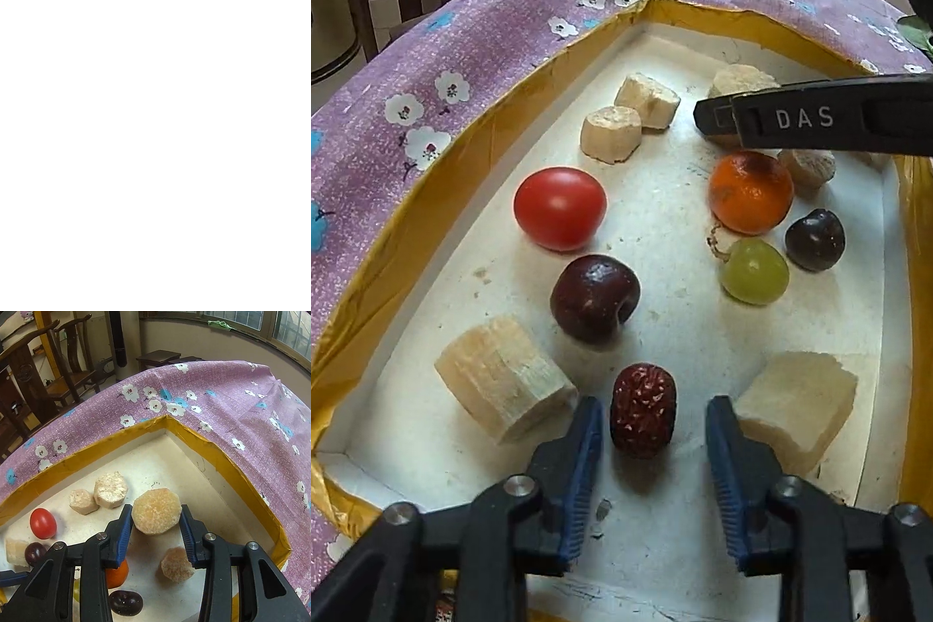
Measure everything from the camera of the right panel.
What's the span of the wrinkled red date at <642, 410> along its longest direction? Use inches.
1.2 in
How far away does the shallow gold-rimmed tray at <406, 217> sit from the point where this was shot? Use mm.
103 mm
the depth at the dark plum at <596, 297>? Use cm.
12.2 cm
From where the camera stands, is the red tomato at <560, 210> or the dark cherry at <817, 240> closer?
the red tomato
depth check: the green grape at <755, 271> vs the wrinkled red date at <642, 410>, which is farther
the green grape
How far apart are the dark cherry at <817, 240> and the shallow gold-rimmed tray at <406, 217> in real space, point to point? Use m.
0.151 m
